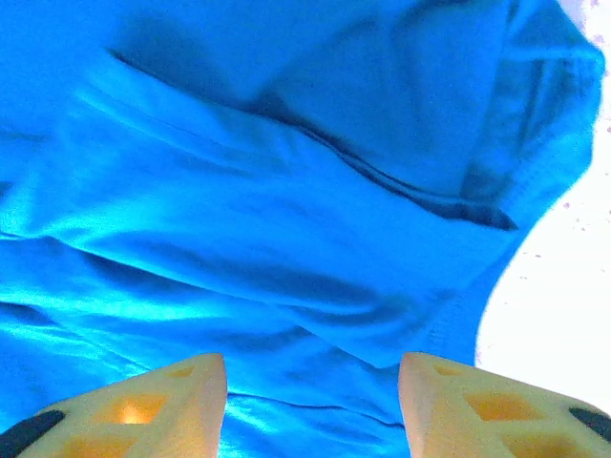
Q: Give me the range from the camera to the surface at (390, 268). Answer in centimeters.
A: Its depth is about 16.8 cm.
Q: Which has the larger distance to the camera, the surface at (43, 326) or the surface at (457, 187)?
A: The more distant is the surface at (43, 326).
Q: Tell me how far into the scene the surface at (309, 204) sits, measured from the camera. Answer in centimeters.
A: Looks like 15.7 cm.
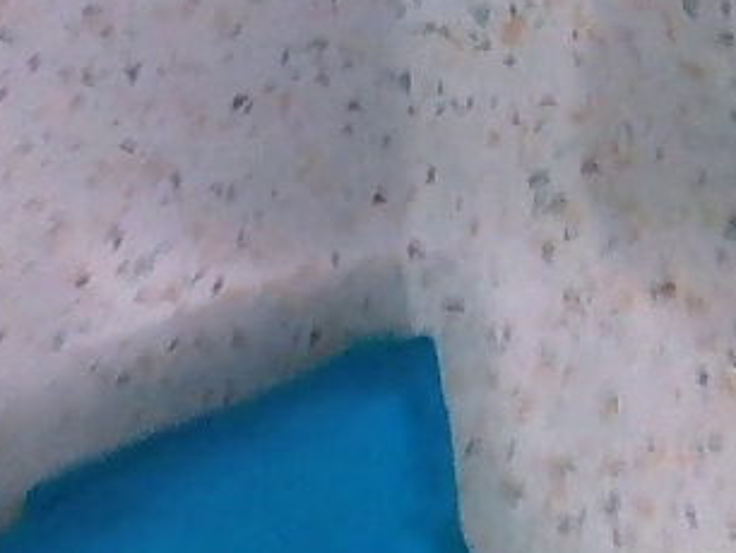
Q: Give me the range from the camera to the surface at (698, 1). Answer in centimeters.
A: Its depth is about 15.6 cm.
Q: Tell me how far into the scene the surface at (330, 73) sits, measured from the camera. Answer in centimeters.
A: Looks like 15.0 cm.
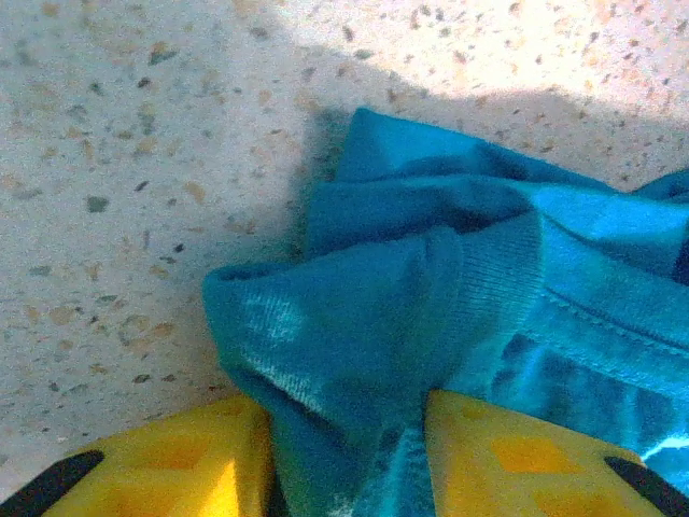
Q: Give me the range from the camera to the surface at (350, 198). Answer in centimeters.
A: Its depth is about 7.8 cm.
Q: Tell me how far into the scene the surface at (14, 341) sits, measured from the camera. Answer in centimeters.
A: Looks like 6.7 cm.
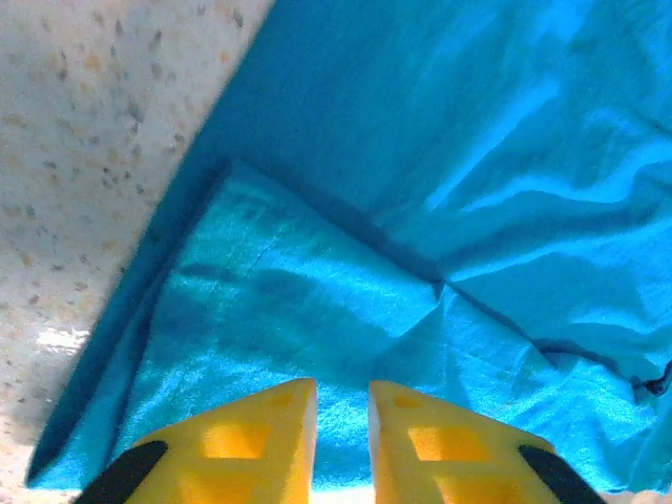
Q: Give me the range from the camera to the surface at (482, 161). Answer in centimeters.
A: Its depth is about 14.9 cm.
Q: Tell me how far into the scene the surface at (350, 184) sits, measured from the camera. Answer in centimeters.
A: Looks like 12.7 cm.
